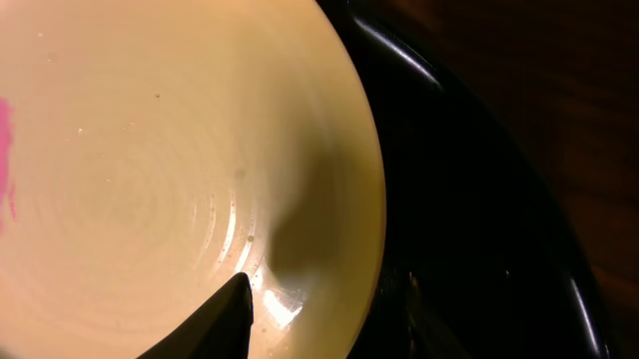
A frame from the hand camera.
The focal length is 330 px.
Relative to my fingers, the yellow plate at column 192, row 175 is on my left.
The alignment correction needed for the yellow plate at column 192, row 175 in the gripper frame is 1.7 in to the left and 1.0 in up.
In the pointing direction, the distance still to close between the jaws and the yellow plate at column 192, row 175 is 1.3 in.
